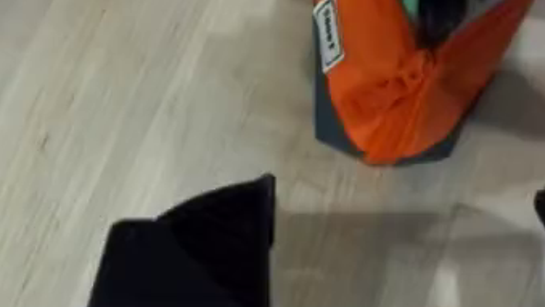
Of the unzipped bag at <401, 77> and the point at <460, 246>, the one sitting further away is the point at <460, 246>.
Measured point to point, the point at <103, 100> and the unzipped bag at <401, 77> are 0.182 m apart.
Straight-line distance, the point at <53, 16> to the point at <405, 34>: 0.224 m.
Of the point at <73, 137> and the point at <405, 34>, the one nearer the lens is the point at <405, 34>.
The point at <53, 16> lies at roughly 0.364 m from the camera.
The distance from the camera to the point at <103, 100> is 0.351 m.
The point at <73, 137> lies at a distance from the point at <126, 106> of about 0.036 m.
